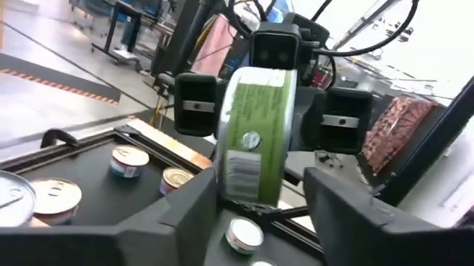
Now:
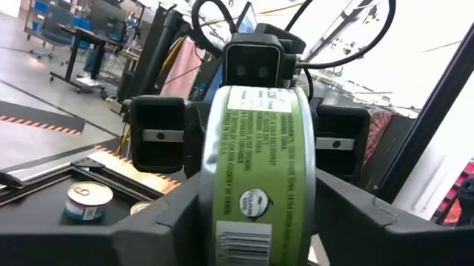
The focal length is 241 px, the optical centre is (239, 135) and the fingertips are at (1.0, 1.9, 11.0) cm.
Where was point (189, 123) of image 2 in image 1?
[219, 97]
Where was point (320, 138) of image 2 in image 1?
[327, 115]
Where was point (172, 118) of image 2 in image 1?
[206, 92]
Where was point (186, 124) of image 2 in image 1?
[216, 98]
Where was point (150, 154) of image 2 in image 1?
[187, 121]
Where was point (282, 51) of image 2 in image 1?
[300, 39]
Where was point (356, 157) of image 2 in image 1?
[359, 135]
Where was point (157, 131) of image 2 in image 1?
[194, 102]
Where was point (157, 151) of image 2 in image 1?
[193, 119]
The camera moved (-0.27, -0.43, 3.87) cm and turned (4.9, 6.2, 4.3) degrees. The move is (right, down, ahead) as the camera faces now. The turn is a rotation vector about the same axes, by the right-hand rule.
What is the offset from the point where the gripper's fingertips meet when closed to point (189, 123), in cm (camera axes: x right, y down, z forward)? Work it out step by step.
Match in image 1: (219, 97)
Lens distortion: small
Corrected for the turn = (219, 97) rotated by (-4.9, -6.2, -4.3) degrees = (191, 120)
Parallax in y = 120 - 123 = -3 px, too small to triangulate
Estimated depth ≈ 17.5 cm
Right of the camera = (x - centre x) × depth / focal length = (189 - 239) × 17.5 / 241 = -3.6 cm
Down from the camera = (y - centre y) × depth / focal length = (123 - 135) × 17.5 / 241 = -0.9 cm
Offset = (right, down, depth) - fingertips = (-3.6, -0.9, 17.5) - (1.0, 1.9, 11.0) = (-4.6, -2.8, 6.5) cm
If I closed now, would that point be between the fingertips? no
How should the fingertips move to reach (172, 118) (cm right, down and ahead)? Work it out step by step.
Match in image 1: (206, 92)
Lens distortion: small
Corrected for the turn = (206, 92) rotated by (-4.9, -6.2, -4.3) degrees = (177, 116)
Parallax in x = 177 - 172 = 5 px, too small to triangulate
Estimated depth ≈ 19.1 cm
Right of the camera = (x - centre x) × depth / focal length = (172 - 239) × 19.1 / 241 = -5.3 cm
Down from the camera = (y - centre y) × depth / focal length = (118 - 135) × 19.1 / 241 = -1.3 cm
Offset = (right, down, depth) - fingertips = (-5.3, -1.3, 19.1) - (1.0, 1.9, 11.0) = (-6.3, -3.2, 8.1) cm
If I closed now, would that point be between the fingertips? no
